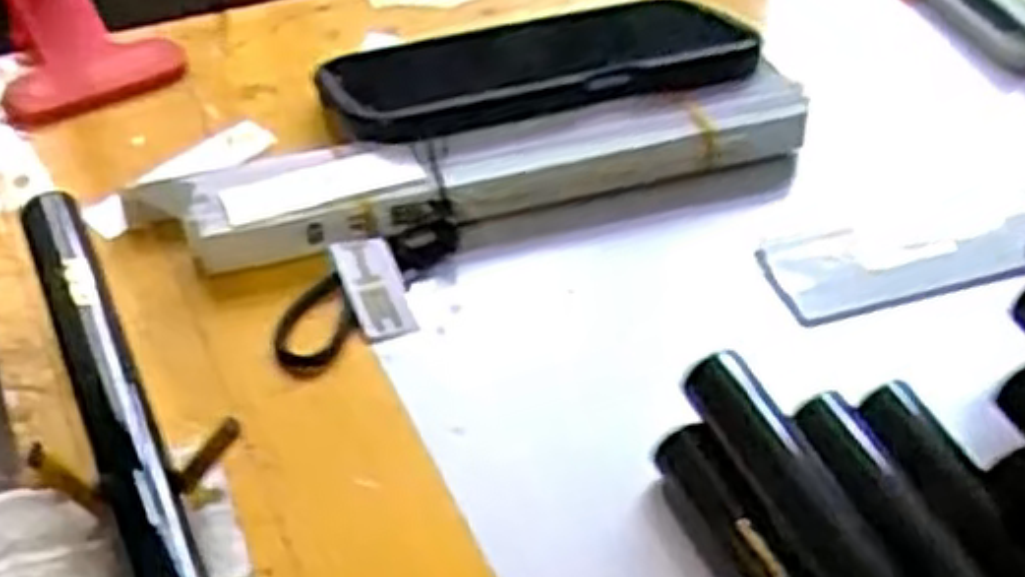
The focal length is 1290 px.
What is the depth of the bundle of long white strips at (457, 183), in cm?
46.5
